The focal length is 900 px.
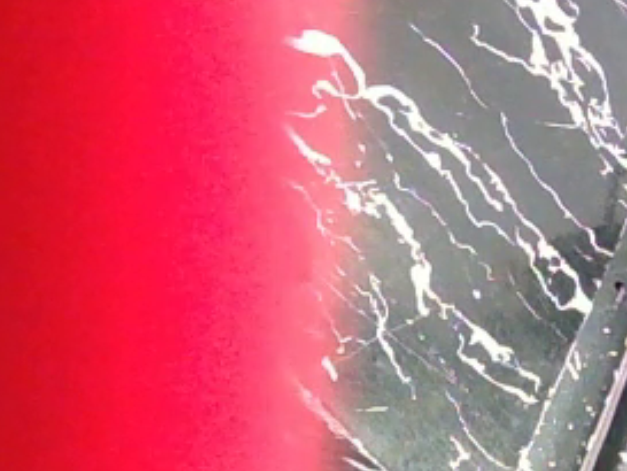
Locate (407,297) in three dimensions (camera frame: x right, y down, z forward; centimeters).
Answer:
(3.6, 2.4, 35.5)

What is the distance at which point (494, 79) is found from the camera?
43.4 cm

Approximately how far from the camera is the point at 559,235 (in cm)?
42.3

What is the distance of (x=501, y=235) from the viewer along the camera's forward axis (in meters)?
0.399

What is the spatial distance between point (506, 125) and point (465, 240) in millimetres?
73

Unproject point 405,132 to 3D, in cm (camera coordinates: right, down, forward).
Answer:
(3.8, -4.4, 38.5)

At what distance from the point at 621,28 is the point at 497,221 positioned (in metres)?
0.185

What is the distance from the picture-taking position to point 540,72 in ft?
1.501

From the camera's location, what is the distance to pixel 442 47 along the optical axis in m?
0.419

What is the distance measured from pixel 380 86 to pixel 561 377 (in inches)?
5.82

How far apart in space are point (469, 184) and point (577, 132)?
0.093m

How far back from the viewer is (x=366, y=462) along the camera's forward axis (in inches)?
3.59

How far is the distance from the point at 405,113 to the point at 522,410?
0.433 ft

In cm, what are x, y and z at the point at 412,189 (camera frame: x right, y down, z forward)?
(4.0, -1.9, 37.7)

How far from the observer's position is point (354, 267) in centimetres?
34.4

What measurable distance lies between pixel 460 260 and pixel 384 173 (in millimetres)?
49

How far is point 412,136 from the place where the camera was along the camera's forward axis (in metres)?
0.388

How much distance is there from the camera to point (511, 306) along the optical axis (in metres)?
0.388
